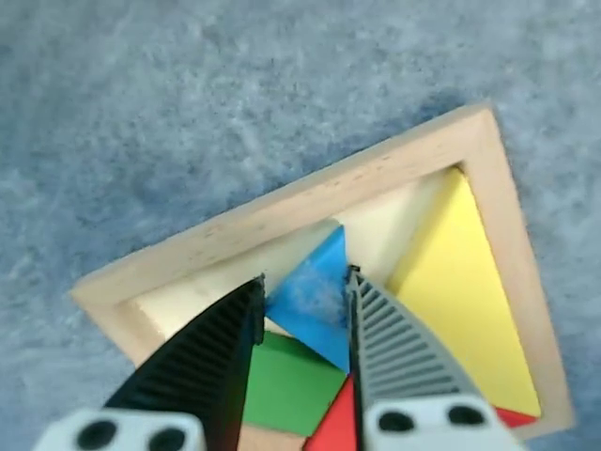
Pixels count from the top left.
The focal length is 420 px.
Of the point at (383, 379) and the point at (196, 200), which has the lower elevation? the point at (196, 200)
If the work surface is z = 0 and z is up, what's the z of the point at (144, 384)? 4.5 cm
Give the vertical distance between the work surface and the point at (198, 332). 2.9 cm
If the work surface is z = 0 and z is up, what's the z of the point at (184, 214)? 0.0 cm
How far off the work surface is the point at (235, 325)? 2.4 cm
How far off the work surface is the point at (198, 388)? 4.4 cm
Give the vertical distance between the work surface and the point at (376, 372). 4.0 cm
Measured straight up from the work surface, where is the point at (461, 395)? 4.8 cm
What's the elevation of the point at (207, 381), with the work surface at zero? 4.2 cm
